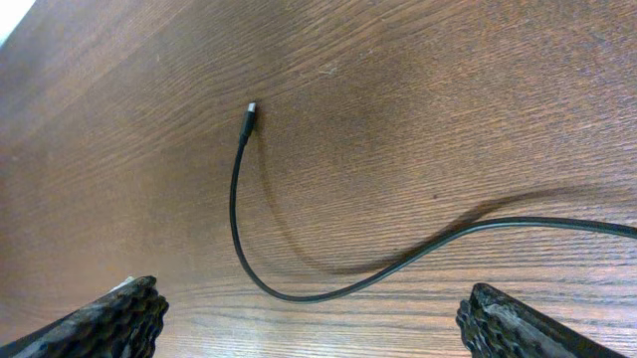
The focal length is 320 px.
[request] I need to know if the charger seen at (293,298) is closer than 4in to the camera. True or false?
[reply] false
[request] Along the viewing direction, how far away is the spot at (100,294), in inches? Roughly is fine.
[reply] around 16in
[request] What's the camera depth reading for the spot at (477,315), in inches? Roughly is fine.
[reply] around 4in
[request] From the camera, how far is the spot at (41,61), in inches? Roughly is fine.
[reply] around 17in
